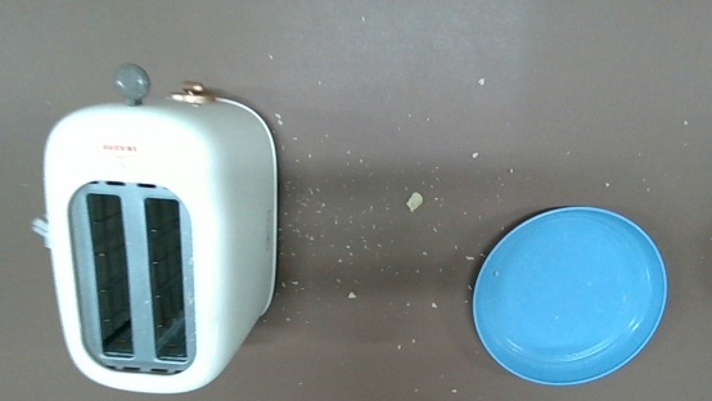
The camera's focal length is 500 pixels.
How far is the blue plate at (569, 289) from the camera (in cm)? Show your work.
Actual span ≈ 19.8 cm
Opposite edges: (474, 296), (666, 296)
Span in the image = 666 - 474 = 192 px
Depth = focal length * actual span / span in the image = 500 * 19.8 / 192 = 51.6 cm
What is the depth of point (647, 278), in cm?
51.6
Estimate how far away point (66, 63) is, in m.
0.47
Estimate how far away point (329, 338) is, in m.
0.56
